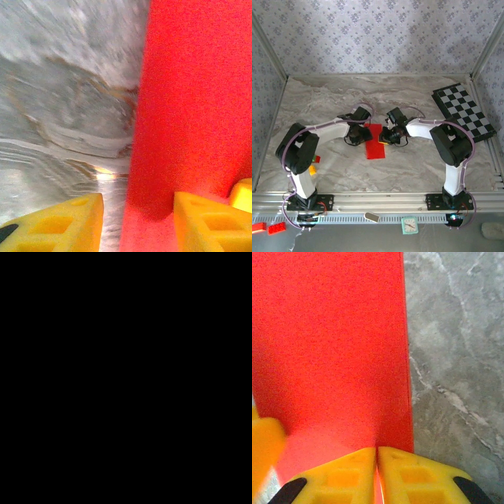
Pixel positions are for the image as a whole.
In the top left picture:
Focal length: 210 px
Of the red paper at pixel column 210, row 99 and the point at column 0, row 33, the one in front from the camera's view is the point at column 0, row 33.
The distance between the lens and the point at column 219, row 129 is four inches.
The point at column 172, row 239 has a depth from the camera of five inches.
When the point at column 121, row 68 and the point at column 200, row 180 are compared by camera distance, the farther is the point at column 200, row 180.
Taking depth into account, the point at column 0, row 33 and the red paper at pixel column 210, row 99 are four inches apart.
